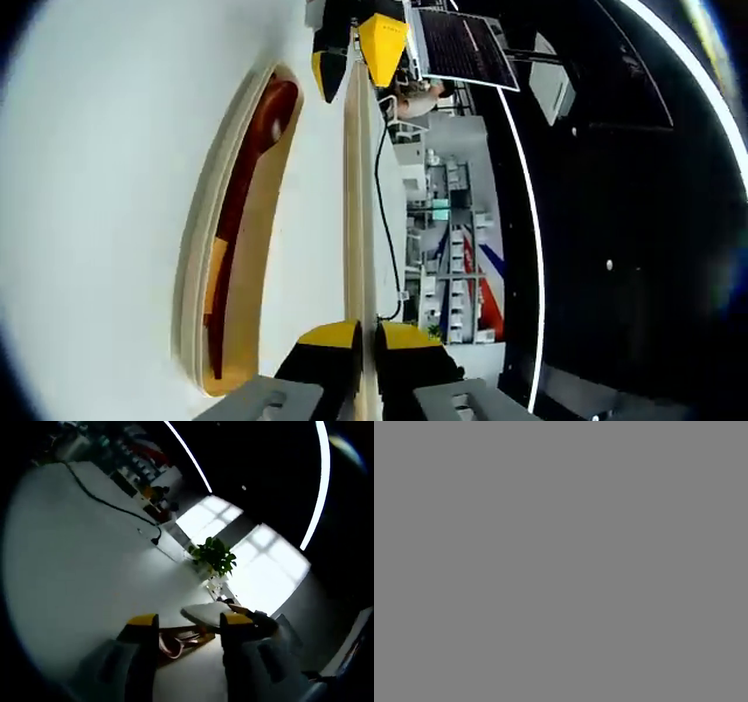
Of the spot at pixel <274, 560> and the potted plant at <214, 556>, which has the smaller depth?
Options: the potted plant at <214, 556> | the spot at pixel <274, 560>
the potted plant at <214, 556>
How far back from the lens is the case at <184, 639>?
Options: 11 cm | 55 cm | 19 cm | 32 cm
19 cm
Check which of the spot at pixel <142, 567> and the spot at pixel <141, 587> is farther from the camera.
Options: the spot at pixel <142, 567> | the spot at pixel <141, 587>
the spot at pixel <142, 567>
Range to the spot at pixel <128, 510>?
Options: 103 cm | 51 cm
51 cm
Next, the distance between the case at <184, 639> and the potted plant at <214, 556>.
Options: 44 cm | 89 cm
89 cm
Camera-to-spot at pixel <282, 606> range?
Options: 175 cm | 81 cm | 18 cm | 38 cm
175 cm
Depth to the spot at pixel <226, 585>, please.
Options: 149 cm | 416 cm | 89 cm | 249 cm
249 cm
